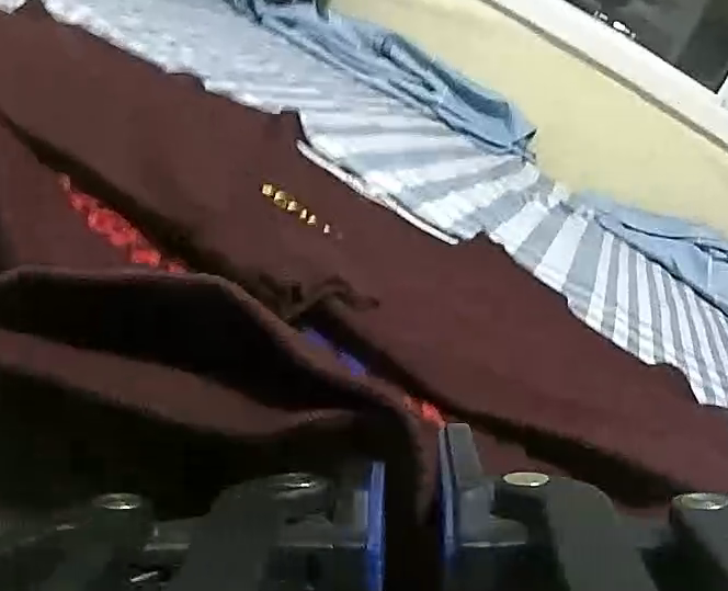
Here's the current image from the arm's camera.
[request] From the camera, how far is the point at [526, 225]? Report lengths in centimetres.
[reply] 100.2 cm
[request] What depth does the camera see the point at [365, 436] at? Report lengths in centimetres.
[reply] 12.7 cm
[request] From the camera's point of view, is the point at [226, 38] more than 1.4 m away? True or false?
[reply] false
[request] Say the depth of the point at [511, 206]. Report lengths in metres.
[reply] 1.045 m
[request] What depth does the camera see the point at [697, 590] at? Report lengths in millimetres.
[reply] 77 mm
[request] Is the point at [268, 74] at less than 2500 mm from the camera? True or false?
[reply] true
